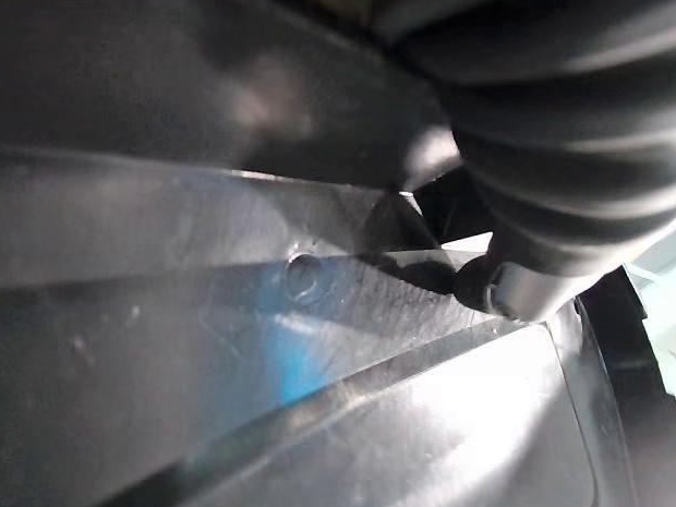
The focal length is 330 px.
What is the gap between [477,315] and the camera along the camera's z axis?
107 millimetres

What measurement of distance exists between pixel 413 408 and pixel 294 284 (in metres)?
0.045

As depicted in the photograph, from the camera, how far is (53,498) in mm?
45

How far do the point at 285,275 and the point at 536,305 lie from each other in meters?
0.060

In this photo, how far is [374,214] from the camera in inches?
3.63

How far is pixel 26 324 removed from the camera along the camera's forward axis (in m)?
0.048

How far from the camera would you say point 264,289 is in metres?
0.071

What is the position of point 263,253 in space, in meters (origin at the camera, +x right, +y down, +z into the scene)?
(-0.017, 0.000, 0.074)

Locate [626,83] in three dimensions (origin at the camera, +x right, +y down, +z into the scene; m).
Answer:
(0.035, -0.020, 0.039)

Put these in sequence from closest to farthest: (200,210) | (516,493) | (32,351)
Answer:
(32,351), (200,210), (516,493)

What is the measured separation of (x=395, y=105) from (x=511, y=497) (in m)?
0.118

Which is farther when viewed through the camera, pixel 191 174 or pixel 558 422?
pixel 558 422

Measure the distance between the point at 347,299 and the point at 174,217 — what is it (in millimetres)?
42

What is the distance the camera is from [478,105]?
0.051 meters

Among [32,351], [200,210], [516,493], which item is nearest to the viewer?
[32,351]

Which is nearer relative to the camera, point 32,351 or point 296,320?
point 32,351

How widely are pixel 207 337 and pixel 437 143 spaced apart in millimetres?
69

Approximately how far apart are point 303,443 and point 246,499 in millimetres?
14

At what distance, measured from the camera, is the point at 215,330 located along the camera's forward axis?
0.063 m

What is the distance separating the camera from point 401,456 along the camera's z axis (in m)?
0.078

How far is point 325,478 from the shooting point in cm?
6.7

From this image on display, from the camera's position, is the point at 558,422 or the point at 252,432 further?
the point at 558,422

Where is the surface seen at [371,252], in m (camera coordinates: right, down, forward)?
(0.009, 0.000, 0.088)
